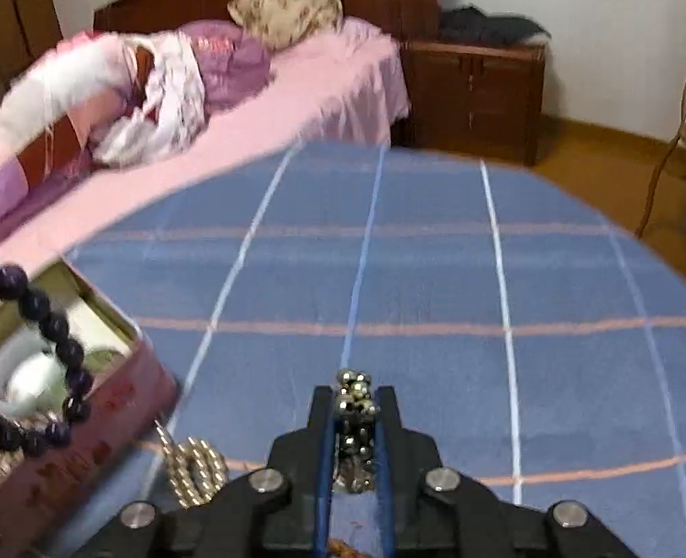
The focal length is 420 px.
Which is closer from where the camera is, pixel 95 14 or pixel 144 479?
pixel 144 479

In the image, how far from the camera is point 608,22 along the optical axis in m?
1.250

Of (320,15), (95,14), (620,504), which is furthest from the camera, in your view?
(95,14)

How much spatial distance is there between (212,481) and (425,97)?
60.87 inches

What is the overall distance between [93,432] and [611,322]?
0.301 m

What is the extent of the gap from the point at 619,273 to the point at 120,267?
38.0cm

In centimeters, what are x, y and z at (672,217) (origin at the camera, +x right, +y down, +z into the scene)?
(120.7, -24.0, 117.3)

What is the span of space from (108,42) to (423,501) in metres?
1.152

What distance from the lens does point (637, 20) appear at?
1.178m

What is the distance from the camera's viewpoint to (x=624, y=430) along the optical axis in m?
0.166

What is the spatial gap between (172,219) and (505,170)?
0.298m

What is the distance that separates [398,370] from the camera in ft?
0.722

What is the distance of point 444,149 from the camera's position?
156.6 cm

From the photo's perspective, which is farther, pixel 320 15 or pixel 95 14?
pixel 95 14

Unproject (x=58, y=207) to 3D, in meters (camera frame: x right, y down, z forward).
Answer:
(-0.635, -0.167, 0.771)

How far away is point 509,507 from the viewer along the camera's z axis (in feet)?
0.237

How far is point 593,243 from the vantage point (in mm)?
260

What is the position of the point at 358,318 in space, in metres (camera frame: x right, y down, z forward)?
(0.009, 0.023, 0.250)

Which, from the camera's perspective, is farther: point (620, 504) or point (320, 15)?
point (320, 15)

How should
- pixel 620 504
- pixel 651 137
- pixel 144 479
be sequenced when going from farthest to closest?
pixel 651 137 → pixel 144 479 → pixel 620 504

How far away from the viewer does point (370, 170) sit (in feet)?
1.190

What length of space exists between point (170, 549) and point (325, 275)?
22.4cm

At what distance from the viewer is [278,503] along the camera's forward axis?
74 mm
